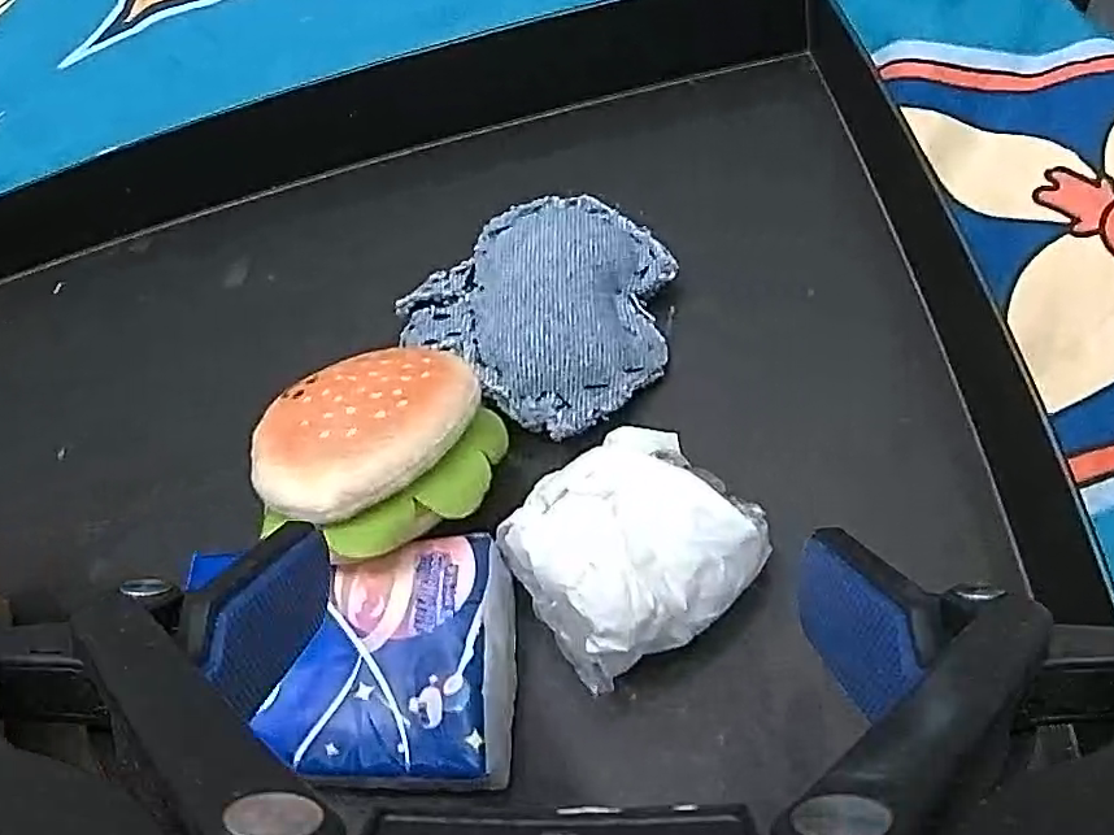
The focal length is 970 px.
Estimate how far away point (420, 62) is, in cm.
27.2
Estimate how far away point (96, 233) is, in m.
0.302
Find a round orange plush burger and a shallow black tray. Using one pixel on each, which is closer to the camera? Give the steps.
Round orange plush burger: at (386, 443), depth ~ 18.6 cm
Shallow black tray: at (61, 366), depth ~ 27.6 cm
Compare the depths: 18.6 < 27.6
Closer to the camera: round orange plush burger
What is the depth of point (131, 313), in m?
0.282
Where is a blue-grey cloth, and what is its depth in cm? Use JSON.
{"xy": [544, 313], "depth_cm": 22.2}
